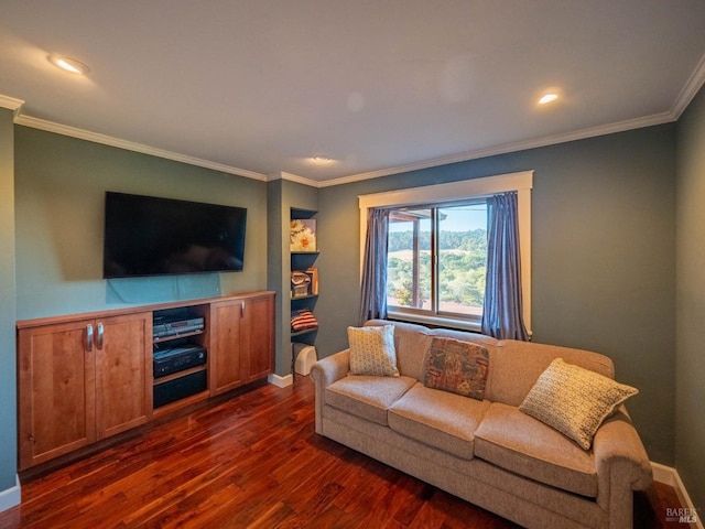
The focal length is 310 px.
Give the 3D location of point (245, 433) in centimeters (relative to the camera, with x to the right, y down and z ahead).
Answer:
(-94, 148, 270)

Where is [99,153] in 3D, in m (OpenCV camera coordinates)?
(-2.10, -0.92, 2.55)

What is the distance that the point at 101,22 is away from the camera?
4.21 ft

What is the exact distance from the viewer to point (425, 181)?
10.6 feet

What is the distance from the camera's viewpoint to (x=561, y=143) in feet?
8.18

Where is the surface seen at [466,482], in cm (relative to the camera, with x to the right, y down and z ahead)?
(70, 134, 189)

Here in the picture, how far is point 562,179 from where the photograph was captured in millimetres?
2498

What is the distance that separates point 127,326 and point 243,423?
132 cm

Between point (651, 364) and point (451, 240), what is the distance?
1.78 metres

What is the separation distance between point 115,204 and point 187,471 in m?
2.13

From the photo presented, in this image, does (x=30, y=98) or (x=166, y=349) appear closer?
(x=30, y=98)

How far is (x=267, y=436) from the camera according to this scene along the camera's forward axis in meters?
2.65

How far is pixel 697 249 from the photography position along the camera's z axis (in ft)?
5.78

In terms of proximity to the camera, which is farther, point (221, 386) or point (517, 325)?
point (221, 386)

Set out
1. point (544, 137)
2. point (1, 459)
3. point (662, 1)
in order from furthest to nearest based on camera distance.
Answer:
point (544, 137) > point (1, 459) > point (662, 1)

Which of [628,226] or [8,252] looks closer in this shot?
[8,252]

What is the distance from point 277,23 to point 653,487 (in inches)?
142

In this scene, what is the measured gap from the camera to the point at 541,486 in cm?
167

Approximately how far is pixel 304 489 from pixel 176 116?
271cm

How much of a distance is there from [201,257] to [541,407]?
3115mm

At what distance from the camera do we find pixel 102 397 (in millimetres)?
2404

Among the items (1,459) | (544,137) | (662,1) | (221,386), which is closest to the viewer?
(662,1)

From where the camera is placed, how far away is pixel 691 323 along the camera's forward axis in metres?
1.86
